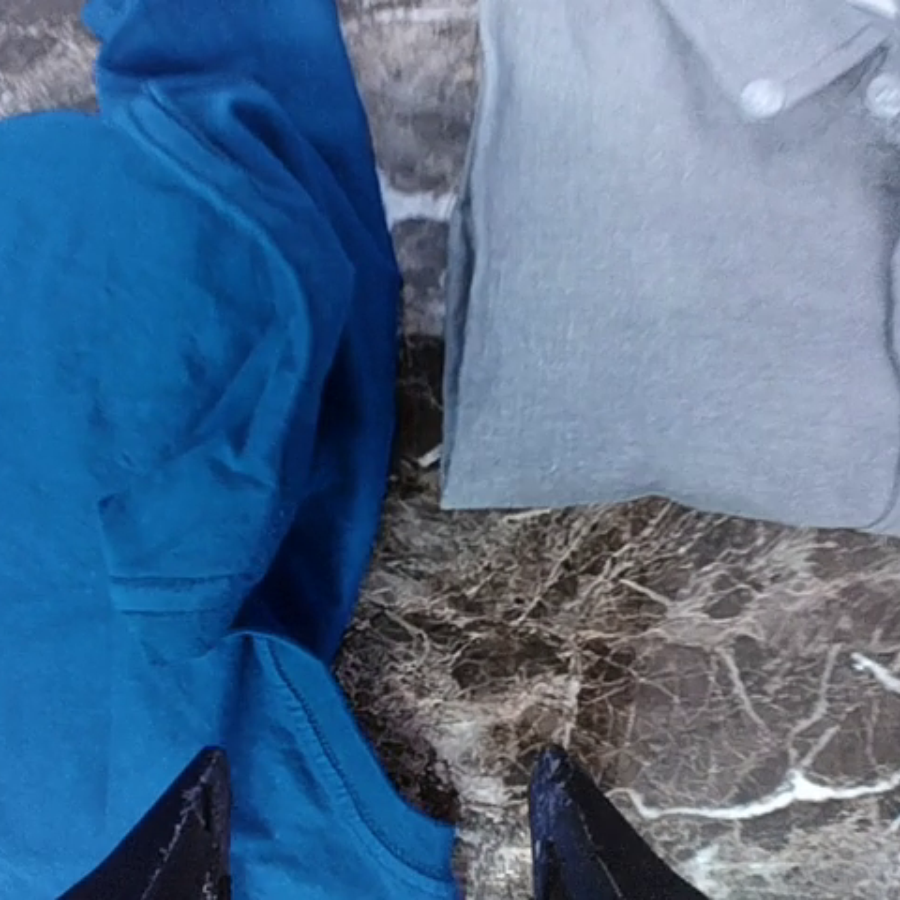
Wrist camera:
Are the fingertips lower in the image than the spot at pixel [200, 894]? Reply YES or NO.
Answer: NO.
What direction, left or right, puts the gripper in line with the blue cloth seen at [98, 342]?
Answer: Pretty sure it's left.
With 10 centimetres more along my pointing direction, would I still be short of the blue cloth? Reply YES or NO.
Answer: YES
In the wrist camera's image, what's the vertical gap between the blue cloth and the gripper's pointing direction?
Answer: 3.4 centimetres up relative to the gripper axis.
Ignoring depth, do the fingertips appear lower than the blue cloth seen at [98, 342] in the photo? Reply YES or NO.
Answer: YES.
